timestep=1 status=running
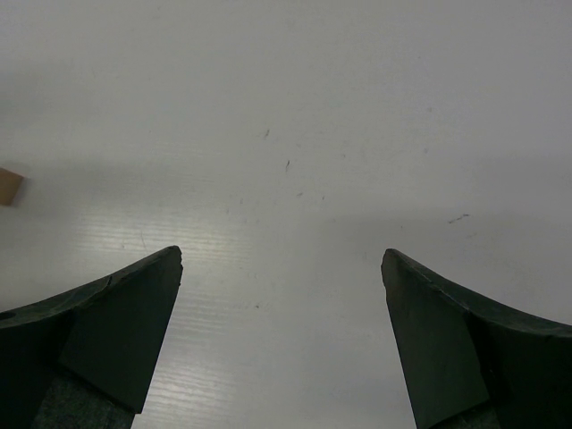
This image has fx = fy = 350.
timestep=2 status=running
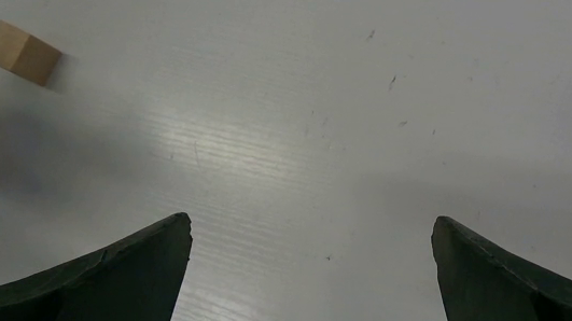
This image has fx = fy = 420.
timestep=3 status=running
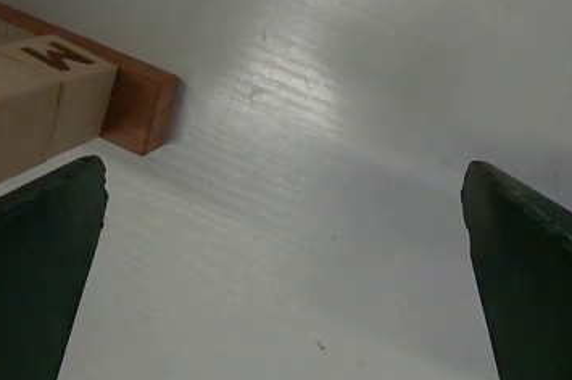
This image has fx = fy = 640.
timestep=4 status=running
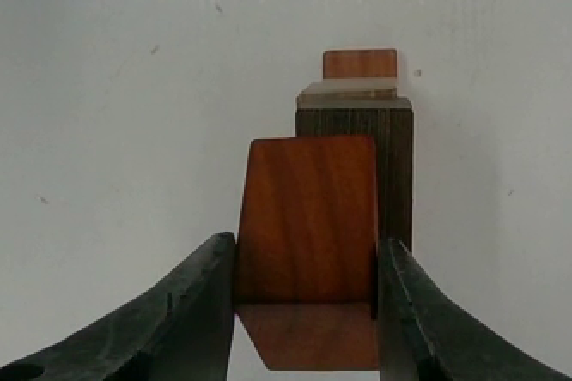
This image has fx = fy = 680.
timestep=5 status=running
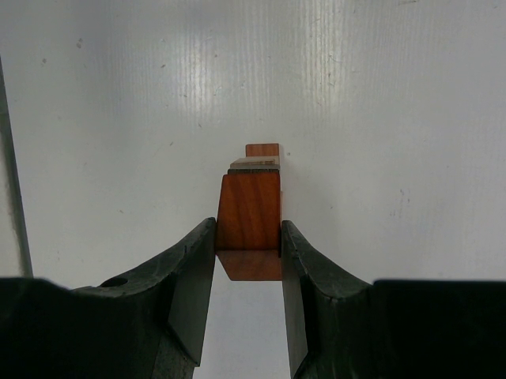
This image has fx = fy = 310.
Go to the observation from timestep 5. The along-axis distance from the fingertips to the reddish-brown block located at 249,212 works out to 6mm.
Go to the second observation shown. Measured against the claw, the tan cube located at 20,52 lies left.
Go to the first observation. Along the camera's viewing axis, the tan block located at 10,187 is 315mm out.
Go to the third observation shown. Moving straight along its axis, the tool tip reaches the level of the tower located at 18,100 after 33mm.
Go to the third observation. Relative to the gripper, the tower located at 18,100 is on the left.
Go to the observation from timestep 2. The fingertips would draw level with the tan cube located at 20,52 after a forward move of 164mm.
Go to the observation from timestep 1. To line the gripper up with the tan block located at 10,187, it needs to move 252mm to the left.
